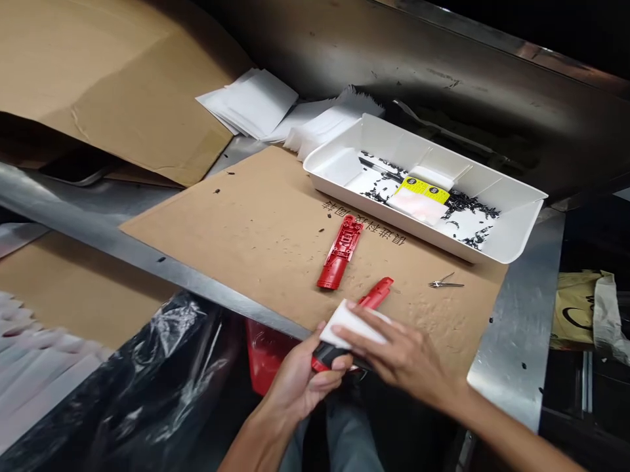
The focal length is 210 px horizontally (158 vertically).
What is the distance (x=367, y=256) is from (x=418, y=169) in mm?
249

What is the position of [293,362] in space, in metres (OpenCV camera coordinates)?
(-0.019, 0.177, 0.241)

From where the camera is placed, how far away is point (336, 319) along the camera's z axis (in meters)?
0.25

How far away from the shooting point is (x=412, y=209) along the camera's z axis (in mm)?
344

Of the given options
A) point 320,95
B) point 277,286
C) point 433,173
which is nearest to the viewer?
point 277,286

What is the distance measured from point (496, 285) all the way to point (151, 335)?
1.806 ft

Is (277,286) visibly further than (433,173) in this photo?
No

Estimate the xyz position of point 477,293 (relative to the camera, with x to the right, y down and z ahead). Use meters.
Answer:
(0.268, 0.127, 0.303)

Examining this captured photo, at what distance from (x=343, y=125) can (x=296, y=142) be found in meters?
0.09

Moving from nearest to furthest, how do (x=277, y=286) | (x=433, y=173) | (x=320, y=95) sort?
(x=277, y=286)
(x=433, y=173)
(x=320, y=95)

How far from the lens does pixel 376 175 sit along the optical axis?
41.3 cm

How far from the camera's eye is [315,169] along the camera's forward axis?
1.140 feet

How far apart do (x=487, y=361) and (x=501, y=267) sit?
196mm

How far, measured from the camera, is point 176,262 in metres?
0.36

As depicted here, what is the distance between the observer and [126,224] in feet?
1.26

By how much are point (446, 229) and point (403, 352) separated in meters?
0.28

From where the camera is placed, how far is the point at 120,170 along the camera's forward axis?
0.43 meters

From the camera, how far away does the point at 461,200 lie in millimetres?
374

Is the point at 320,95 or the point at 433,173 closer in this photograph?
the point at 433,173

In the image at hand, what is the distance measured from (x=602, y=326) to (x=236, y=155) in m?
1.08

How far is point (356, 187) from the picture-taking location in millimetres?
400

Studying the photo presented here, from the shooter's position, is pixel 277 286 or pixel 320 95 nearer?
pixel 277 286

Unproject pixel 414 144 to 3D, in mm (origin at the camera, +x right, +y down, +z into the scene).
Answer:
(178, -220, 353)
